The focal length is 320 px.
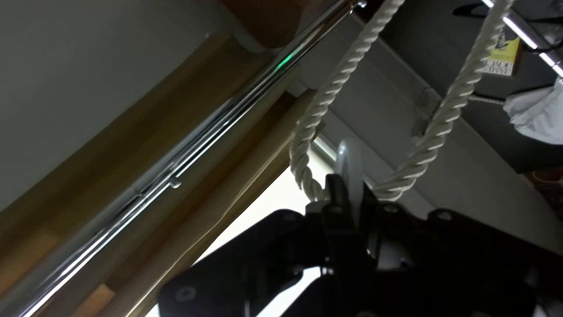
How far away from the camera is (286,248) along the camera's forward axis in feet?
0.369

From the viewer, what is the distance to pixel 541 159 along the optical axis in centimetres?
113.8

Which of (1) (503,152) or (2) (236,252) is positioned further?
(1) (503,152)

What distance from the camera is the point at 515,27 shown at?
54.0 cm

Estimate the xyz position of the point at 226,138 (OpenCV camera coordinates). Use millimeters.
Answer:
(-189, -69, 1056)

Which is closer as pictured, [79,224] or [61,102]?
[79,224]

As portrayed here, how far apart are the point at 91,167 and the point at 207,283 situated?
1124 mm

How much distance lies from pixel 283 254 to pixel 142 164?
100.7 centimetres

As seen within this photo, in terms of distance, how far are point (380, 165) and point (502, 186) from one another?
2.384 ft

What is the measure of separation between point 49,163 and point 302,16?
3.283 ft

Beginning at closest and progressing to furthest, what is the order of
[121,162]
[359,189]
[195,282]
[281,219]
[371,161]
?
[195,282], [281,219], [359,189], [121,162], [371,161]

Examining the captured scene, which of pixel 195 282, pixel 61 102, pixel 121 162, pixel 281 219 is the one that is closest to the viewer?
pixel 195 282

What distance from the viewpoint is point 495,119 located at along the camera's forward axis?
1145 mm

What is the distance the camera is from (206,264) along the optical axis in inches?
3.71

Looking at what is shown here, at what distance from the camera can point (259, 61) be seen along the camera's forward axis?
4.096ft

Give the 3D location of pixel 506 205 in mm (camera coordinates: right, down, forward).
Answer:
(1127, 230, 1637)

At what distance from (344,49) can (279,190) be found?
78.7 cm

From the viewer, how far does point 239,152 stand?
3.749 ft

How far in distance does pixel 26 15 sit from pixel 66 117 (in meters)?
0.448

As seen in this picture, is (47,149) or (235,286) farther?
(47,149)

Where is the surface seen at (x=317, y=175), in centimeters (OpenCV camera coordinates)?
(14.1, 6.4, 137.5)

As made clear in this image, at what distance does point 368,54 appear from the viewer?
163.0 cm

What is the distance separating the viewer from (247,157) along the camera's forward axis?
1.131 m
